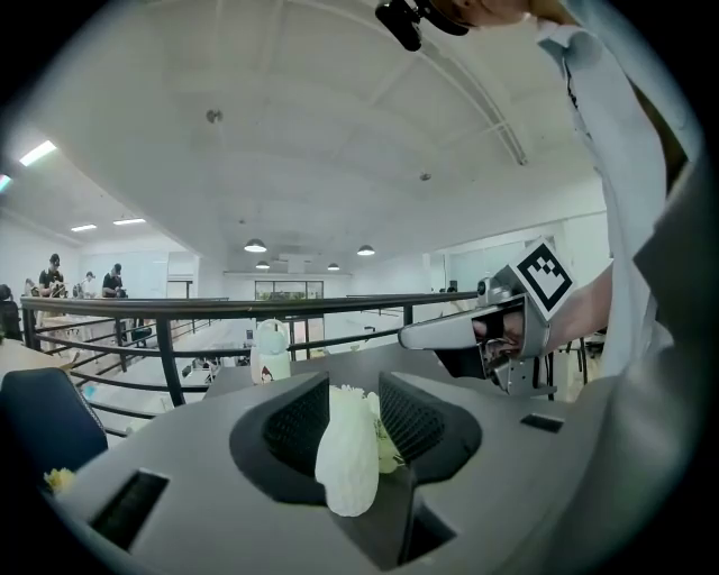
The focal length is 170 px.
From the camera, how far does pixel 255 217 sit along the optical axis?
4.025 m

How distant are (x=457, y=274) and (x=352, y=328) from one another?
4.569 m

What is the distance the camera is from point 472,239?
3.465 meters

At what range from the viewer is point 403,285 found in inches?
219.05

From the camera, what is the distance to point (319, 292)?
6.641 m

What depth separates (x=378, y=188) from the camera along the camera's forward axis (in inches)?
143.65

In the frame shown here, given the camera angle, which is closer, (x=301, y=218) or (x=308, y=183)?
(x=308, y=183)

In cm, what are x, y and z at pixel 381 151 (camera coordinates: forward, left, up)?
(260.0, -38.4, 254.1)

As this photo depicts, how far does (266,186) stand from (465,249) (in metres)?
6.007

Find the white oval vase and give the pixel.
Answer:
[346, 467]

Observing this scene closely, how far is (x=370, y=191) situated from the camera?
3749 millimetres

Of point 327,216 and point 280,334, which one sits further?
point 327,216

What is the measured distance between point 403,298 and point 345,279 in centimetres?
612.0

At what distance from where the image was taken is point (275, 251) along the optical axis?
6071 millimetres

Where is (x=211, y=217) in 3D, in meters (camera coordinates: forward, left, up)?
(3.289, 3.765, 1.820)

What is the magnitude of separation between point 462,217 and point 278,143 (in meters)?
4.154

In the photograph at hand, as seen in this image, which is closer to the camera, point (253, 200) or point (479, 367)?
point (479, 367)

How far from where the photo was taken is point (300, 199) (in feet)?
12.254
